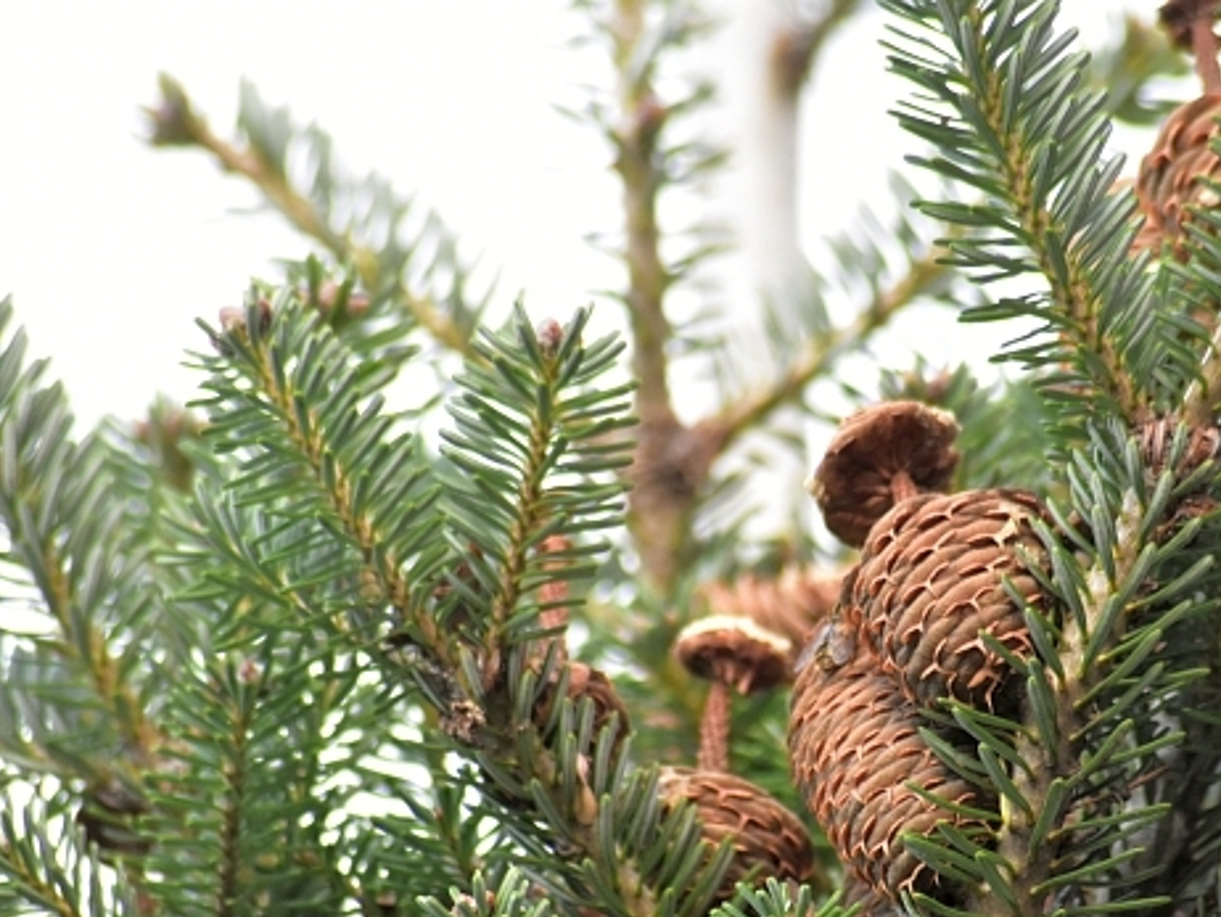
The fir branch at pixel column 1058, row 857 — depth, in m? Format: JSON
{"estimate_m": 0.606}
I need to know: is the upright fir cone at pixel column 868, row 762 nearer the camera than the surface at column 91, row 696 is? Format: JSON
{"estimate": true}
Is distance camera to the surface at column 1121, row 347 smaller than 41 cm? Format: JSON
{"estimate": false}
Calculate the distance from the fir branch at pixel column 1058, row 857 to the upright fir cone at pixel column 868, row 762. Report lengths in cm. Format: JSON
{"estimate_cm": 4.7}
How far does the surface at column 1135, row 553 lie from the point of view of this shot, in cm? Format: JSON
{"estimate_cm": 60.2}
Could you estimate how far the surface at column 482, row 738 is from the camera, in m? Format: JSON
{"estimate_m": 0.649}
